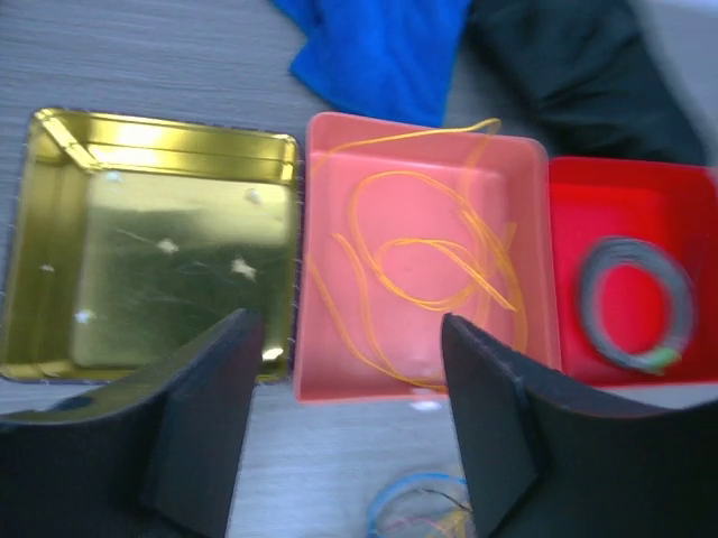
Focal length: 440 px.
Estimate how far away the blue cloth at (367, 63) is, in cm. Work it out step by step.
Actual size ≈ 13.9 cm
Edges: (292, 63), (453, 63)
Size in the image = 453 - 292 = 161 px
Depth = focal length * actual size / size in the image = 440 * 13.9 / 161 = 38.0 cm
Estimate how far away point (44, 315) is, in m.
0.29
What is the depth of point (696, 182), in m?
0.39
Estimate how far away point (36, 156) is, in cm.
27.4
